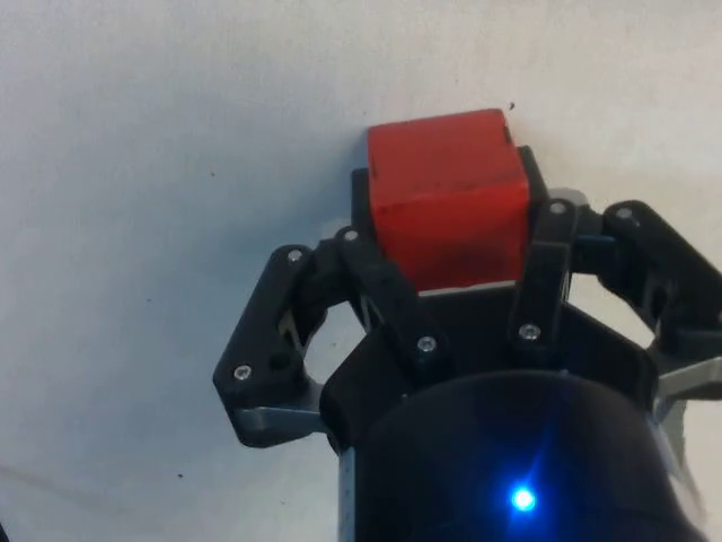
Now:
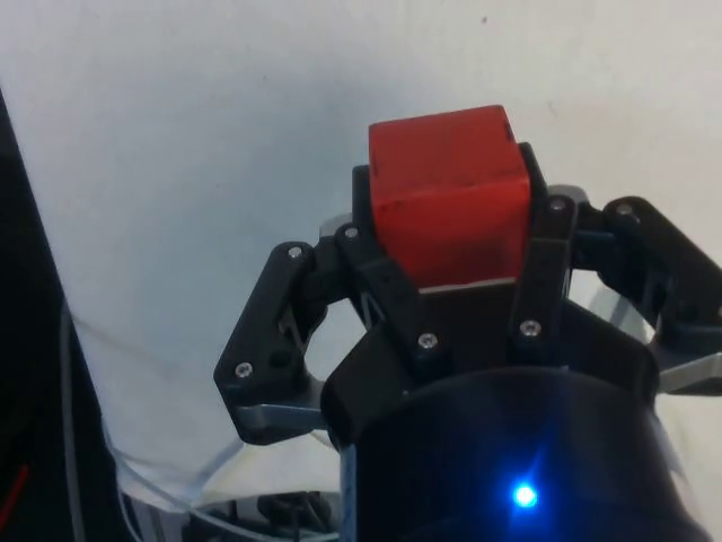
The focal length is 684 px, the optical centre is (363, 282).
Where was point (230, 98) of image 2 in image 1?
[163, 198]
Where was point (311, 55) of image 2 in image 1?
[274, 147]
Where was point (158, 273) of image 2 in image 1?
[72, 398]
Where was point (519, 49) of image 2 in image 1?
[552, 140]
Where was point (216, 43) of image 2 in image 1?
[140, 130]
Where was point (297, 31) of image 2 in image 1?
[254, 116]
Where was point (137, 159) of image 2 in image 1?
[35, 271]
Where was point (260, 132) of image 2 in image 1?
[204, 238]
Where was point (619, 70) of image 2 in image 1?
[679, 167]
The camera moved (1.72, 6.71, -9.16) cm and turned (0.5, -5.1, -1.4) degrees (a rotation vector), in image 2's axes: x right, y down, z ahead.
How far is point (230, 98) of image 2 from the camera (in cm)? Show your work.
In image 1: (163, 198)
Lens distortion: small
Without the rotation = (163, 198) rotated by (-0.5, 5.1, 1.4) degrees = (230, 202)
Shift in y = 202 - 98 = 104 px
Pixels from centre = 202 - 282 = -80 px
Depth = (focal length * move down - pixels from centre * move ahead) / shift = (684 * 6.71 - (-80) * (-9.16)) / 104 = (4589.64 - 732.8) / 104 = 3856.84 / 104 = 37.1 cm
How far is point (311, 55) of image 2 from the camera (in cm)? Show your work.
In image 1: (274, 147)
Lens distortion: small
Without the rotation = (274, 147) rotated by (-0.5, 5.1, 1.4) degrees = (339, 153)
Shift in y = 153 - 55 = 98 px
Pixels from centre = 153 - 282 = -129 px
Depth = (focal length * move down - pixels from centre * move ahead) / shift = (684 * 6.71 - (-129) * (-9.16)) / 98 = (4589.64 - 1181.64) / 98 = 3408 / 98 = 34.8 cm
